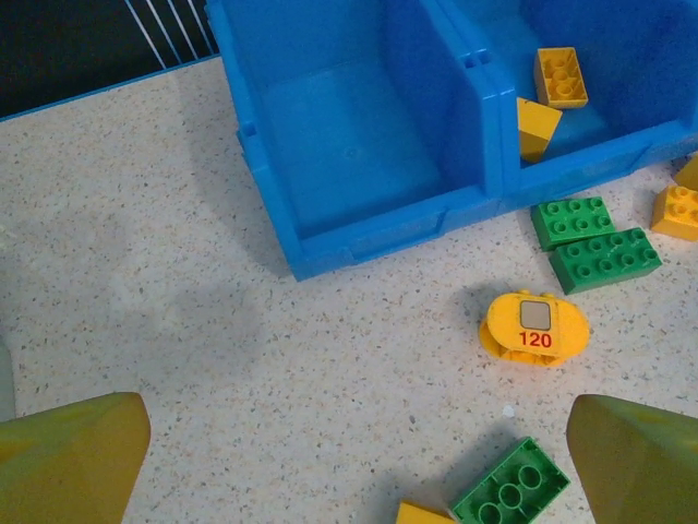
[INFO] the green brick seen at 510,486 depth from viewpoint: 246 millimetres
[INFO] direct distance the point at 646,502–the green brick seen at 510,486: 205 millimetres
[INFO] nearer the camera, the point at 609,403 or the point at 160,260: the point at 609,403
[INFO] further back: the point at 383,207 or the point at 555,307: the point at 383,207
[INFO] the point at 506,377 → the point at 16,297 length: 392 millimetres
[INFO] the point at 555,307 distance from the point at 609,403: 209 millimetres
